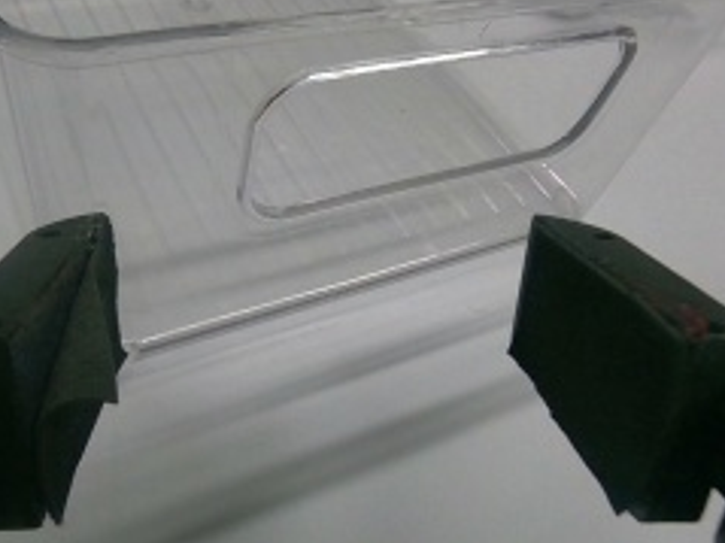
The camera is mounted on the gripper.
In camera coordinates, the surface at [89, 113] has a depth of 9.0 centimeters.
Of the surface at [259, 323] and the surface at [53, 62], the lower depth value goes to the surface at [53, 62].
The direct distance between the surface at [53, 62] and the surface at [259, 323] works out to 8.7 centimeters.
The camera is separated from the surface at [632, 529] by 14.9 centimeters.
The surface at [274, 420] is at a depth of 14.2 centimeters.
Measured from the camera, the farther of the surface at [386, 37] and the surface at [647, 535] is the surface at [647, 535].
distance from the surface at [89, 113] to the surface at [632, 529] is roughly 13.9 centimeters
